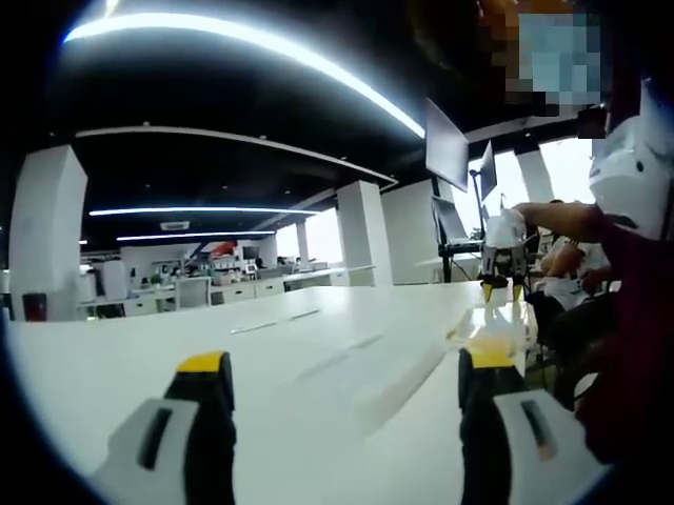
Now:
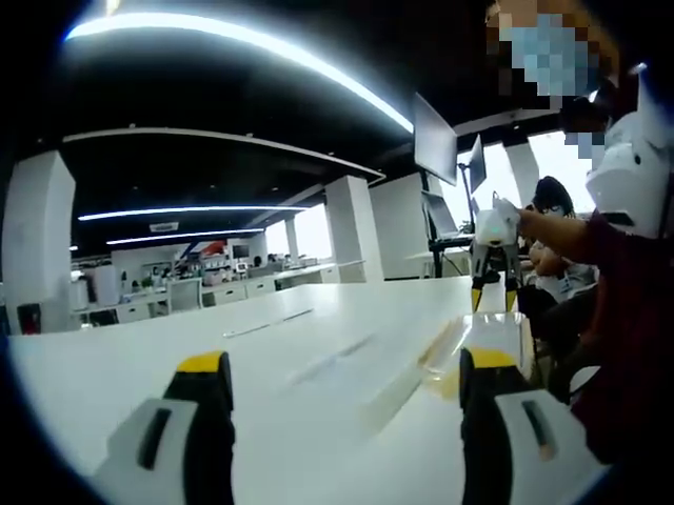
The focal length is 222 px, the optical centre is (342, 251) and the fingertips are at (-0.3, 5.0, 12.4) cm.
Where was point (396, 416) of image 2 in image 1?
[399, 412]
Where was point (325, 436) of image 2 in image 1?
[326, 431]
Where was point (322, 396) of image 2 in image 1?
[325, 392]
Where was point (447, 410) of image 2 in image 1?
[449, 407]
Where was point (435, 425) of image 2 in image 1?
[437, 422]
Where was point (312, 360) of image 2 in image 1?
[316, 359]
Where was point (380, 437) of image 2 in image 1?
[382, 434]
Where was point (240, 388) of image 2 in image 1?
[241, 387]
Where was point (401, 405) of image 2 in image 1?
[404, 402]
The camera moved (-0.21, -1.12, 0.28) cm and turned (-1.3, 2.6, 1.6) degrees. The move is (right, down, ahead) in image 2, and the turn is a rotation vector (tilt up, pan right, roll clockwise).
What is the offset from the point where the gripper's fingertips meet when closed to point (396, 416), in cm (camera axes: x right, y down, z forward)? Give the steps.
Match in image 1: (399, 412)
Lens distortion: too large to triangulate
Depth by eye: about 16.9 cm
Right of the camera: about 5.4 cm
Down from the camera: about 16.2 cm
Offset = (right, down, depth) - fingertips = (5.4, 16.2, 16.9) - (-0.3, 5.0, 12.4) = (5.7, 11.2, 4.5) cm
Would closing now pinch that exact spot? no
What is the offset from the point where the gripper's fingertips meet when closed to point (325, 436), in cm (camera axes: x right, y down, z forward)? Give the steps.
Match in image 1: (326, 431)
Lens distortion: too large to triangulate
Depth by eye: about 15.5 cm
Right of the camera: about -1.5 cm
Down from the camera: about 17.5 cm
Offset = (right, down, depth) - fingertips = (-1.5, 17.5, 15.5) - (-0.3, 5.0, 12.4) = (-1.2, 12.5, 3.1) cm
Would closing now pinch that exact spot? no
